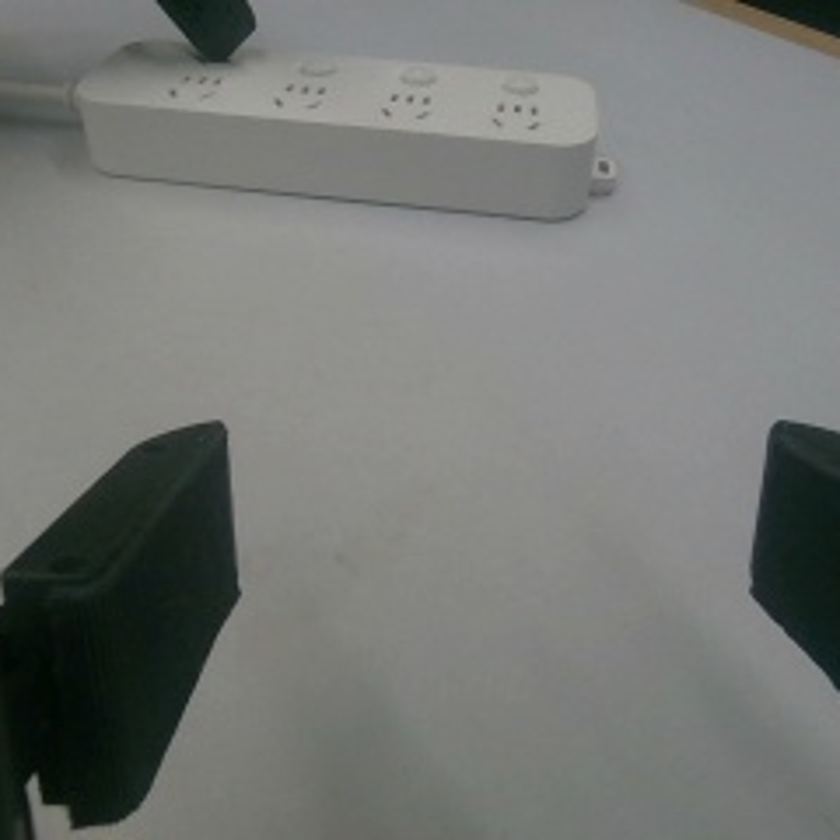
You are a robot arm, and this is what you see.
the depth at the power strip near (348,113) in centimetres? 28.5cm
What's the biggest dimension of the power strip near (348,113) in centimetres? 19.7cm
